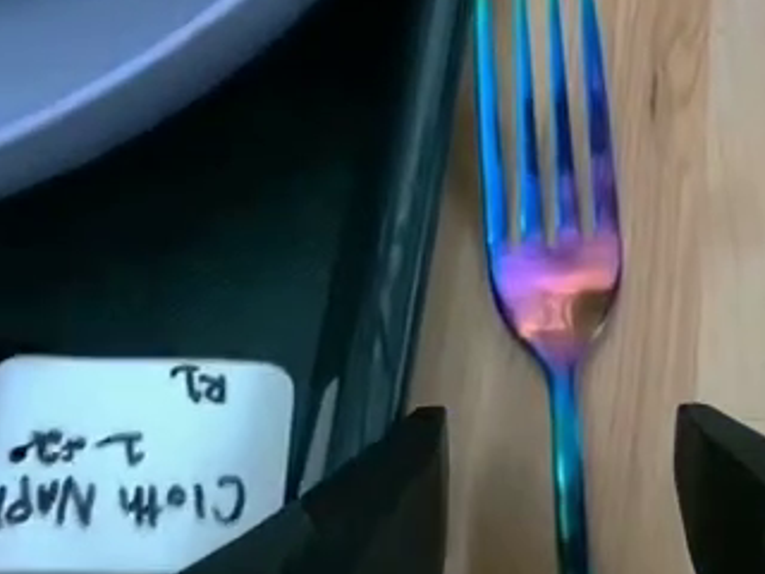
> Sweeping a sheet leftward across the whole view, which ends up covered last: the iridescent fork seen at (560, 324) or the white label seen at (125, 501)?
the white label
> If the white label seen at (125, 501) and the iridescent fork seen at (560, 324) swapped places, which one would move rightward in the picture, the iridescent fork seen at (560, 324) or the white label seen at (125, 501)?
the white label
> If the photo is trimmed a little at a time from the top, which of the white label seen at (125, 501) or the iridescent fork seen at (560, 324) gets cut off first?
the iridescent fork
